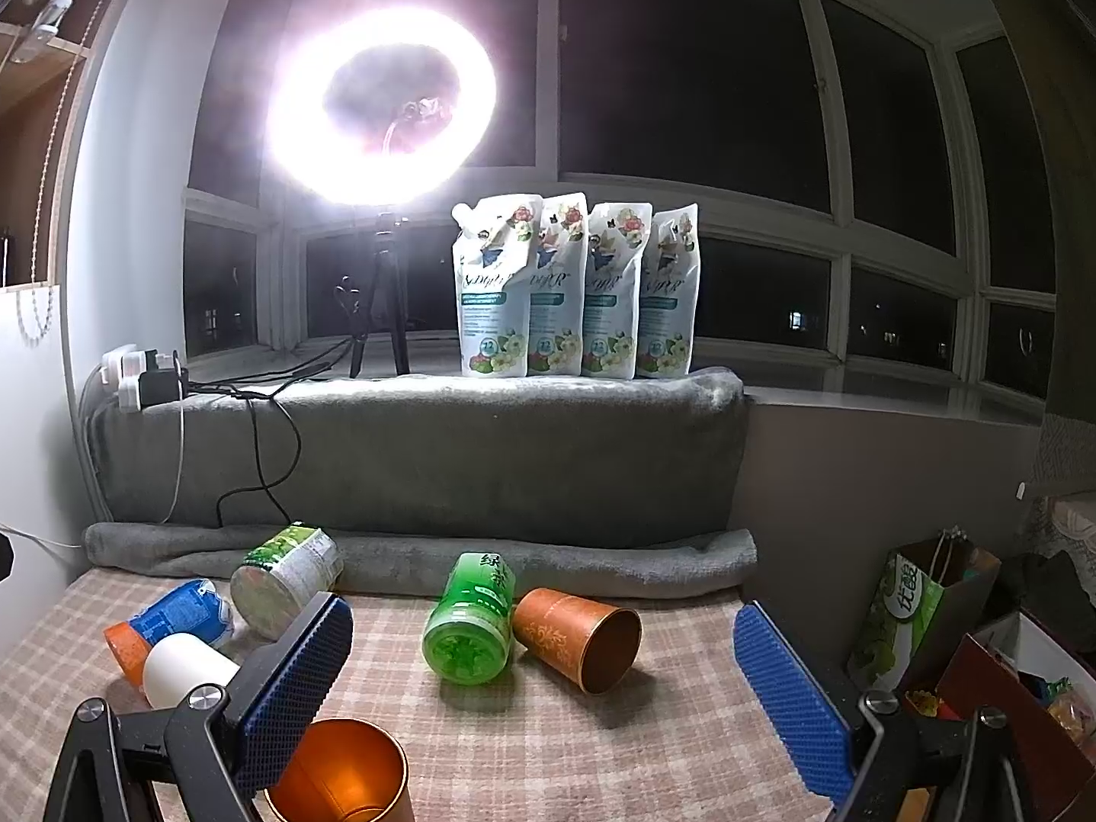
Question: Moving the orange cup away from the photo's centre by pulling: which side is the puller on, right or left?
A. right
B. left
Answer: B. left

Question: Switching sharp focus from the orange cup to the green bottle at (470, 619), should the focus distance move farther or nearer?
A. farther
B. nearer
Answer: A. farther

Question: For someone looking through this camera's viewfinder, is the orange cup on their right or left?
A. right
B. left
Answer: B. left

